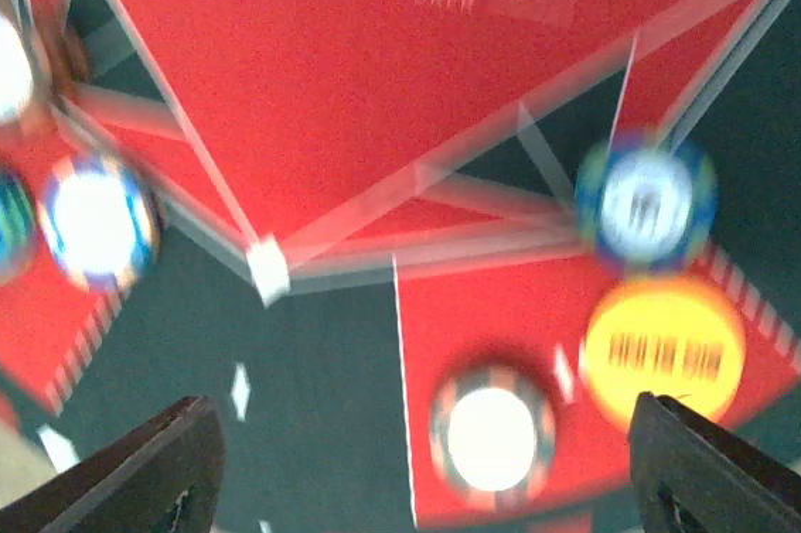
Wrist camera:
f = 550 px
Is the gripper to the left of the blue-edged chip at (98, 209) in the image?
no
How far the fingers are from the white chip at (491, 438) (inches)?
3.4 in
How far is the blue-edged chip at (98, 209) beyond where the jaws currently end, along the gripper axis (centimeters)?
10.2 cm
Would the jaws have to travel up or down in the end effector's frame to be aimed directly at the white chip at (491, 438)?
down
